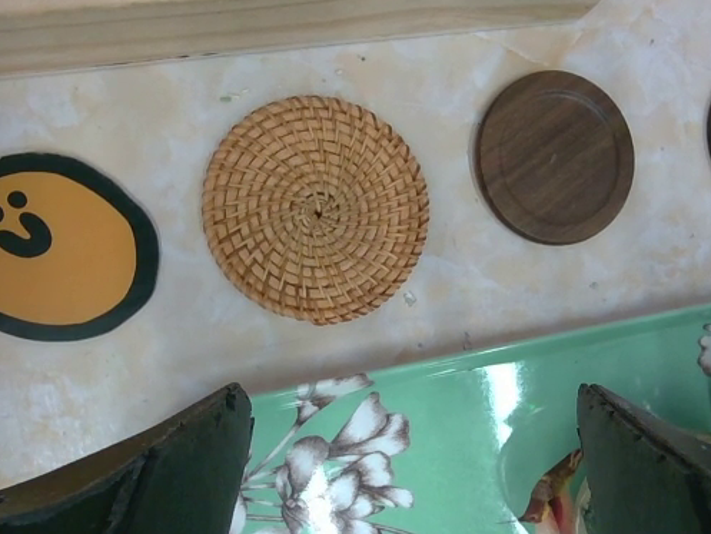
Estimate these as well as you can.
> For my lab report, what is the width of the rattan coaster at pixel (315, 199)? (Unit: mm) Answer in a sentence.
I'd say 105 mm.
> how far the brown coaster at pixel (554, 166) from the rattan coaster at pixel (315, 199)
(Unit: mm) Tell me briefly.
roughly 125 mm
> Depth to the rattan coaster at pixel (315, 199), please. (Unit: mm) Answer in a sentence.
It's 266 mm away.
